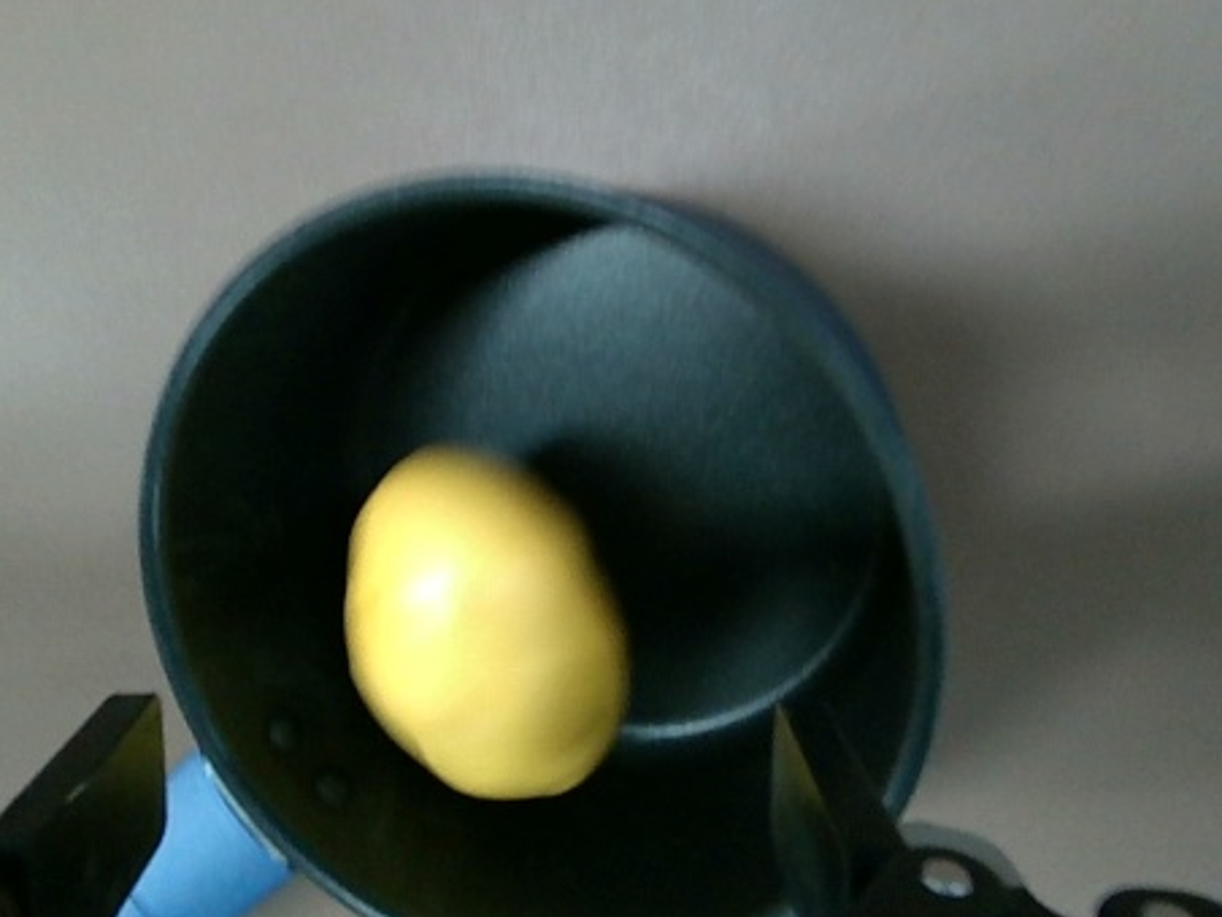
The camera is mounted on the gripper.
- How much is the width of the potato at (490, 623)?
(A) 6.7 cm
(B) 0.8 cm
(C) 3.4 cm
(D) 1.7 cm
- A
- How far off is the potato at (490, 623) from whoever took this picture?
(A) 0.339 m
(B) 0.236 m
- B
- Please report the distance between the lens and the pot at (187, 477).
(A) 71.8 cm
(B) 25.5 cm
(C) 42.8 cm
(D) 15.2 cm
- B
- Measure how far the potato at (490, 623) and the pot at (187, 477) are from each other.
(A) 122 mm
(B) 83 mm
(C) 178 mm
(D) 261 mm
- B
